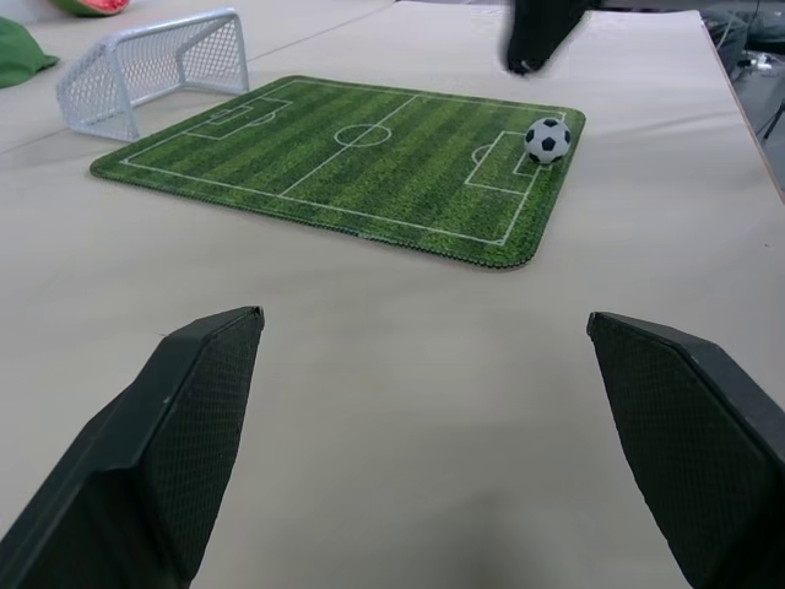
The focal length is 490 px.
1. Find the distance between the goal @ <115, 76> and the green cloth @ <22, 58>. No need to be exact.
215 millimetres
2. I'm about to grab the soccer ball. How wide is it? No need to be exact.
22 millimetres
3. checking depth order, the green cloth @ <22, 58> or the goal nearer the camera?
The goal
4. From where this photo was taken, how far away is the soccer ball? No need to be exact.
240 millimetres
